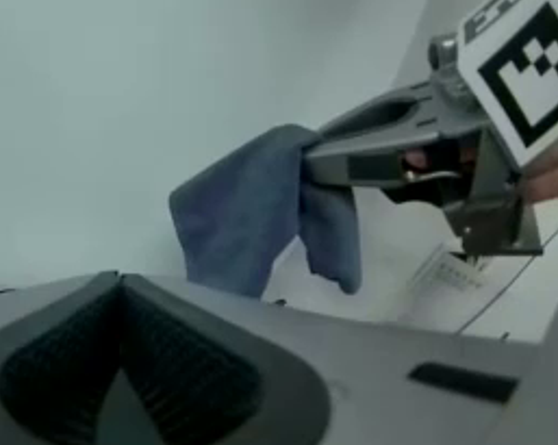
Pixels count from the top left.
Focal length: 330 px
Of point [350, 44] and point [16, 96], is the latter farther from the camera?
No
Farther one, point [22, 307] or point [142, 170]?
Of point [22, 307] and point [142, 170], the one sitting further away is point [142, 170].
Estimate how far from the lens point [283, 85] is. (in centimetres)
The image puts point [283, 85] at a depth of 43.4 cm.
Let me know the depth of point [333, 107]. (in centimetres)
Measured from the camera, point [333, 107] is 48.8 cm away.
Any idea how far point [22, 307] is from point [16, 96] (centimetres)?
Going straight from point [22, 307] to point [16, 96] covers 38.4 cm.
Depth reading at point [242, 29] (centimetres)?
Relative to the camera, point [242, 29] sits at a depth of 35.9 cm.
